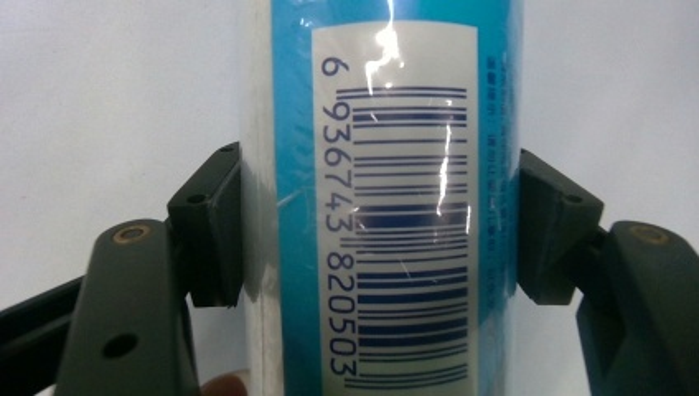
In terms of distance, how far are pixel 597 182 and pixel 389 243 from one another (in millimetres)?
100

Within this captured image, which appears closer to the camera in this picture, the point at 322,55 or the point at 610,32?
the point at 322,55

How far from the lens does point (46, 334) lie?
2.57 inches

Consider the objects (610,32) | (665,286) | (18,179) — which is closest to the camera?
(665,286)

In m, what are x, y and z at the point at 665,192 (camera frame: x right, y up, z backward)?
(0.115, 0.002, -0.129)

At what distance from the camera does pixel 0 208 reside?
9.8cm

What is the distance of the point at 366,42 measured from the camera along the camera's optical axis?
64 mm

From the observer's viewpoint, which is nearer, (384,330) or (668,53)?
(384,330)

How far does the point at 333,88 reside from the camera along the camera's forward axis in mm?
65

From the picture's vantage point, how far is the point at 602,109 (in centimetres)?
12.3

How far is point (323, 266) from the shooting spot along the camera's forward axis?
68 mm

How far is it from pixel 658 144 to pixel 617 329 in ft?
0.308

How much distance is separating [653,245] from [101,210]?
136mm

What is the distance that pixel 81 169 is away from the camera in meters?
0.101

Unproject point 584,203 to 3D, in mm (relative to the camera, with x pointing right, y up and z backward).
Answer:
(49, -1, -75)

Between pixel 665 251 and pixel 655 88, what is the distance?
0.090 metres

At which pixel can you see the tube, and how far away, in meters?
[388, 205], 0.066 meters

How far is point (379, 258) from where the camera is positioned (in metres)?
0.066
